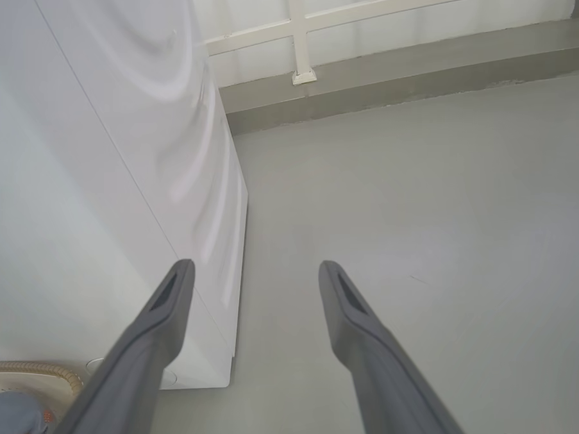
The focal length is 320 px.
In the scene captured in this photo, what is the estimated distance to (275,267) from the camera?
0.549 m

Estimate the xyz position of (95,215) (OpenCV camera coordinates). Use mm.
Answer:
(-120, -2, 181)

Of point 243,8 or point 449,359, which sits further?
point 243,8

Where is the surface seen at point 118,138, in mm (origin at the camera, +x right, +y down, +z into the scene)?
(-122, -56, 215)

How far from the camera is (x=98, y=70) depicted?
7.97 inches

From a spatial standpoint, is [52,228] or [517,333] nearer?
[52,228]

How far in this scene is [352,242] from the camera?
0.566 m

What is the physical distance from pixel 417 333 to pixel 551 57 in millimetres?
878

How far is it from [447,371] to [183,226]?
34.4 cm

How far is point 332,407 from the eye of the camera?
1.178ft

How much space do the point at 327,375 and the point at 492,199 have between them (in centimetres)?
42.9

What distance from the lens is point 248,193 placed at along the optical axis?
0.755 metres

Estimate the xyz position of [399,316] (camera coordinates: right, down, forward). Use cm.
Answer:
(14.9, 13.7, 44.1)

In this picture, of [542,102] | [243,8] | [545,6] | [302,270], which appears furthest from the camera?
[545,6]

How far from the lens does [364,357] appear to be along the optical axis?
75 mm

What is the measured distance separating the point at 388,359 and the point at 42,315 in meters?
0.310

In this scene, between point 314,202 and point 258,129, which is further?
point 258,129

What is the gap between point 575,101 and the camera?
0.792 m

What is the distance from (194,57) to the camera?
448 mm

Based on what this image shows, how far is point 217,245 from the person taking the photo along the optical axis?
41.7cm

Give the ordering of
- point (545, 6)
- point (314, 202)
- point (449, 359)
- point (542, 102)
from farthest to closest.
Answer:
point (545, 6) > point (542, 102) > point (314, 202) > point (449, 359)

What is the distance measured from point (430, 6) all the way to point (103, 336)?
44.57 inches

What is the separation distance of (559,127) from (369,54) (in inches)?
23.22
